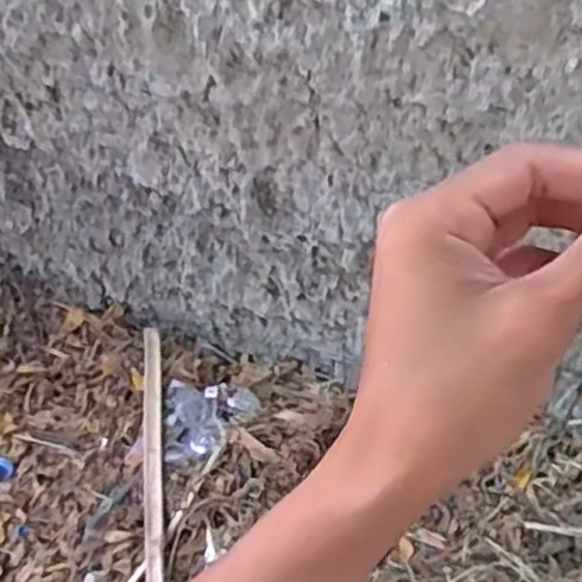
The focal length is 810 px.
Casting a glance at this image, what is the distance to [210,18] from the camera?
0.923 m

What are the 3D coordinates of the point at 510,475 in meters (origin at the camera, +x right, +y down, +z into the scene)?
(0.286, 0.240, 1.030)

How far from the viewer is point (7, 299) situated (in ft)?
4.382

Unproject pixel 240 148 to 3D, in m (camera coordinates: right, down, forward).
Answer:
(-0.060, -0.170, 1.023)

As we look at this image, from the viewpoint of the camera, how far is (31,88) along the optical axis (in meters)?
1.107

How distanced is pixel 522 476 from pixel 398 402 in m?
0.836

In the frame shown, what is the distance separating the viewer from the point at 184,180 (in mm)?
1098

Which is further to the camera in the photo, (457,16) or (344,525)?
(457,16)

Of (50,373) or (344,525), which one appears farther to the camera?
(50,373)

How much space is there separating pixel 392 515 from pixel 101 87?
89.9 centimetres

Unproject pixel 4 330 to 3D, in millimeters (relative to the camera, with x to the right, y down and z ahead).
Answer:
(-453, 65, 1308)

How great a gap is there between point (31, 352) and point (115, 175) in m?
0.340

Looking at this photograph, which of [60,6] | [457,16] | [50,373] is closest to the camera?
[457,16]

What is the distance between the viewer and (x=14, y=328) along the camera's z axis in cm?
131.4

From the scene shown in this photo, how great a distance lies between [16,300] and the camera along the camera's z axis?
4.382 feet

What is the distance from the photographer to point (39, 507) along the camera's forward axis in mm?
1102

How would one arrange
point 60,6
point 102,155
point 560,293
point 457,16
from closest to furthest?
1. point 560,293
2. point 457,16
3. point 60,6
4. point 102,155

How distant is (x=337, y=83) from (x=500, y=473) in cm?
52.8

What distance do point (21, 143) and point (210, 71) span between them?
36.0 cm

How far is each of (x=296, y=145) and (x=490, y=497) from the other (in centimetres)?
50.6

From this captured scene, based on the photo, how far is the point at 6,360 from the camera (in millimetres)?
1281

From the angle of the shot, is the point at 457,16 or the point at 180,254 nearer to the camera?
the point at 457,16

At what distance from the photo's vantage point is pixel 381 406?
0.258m
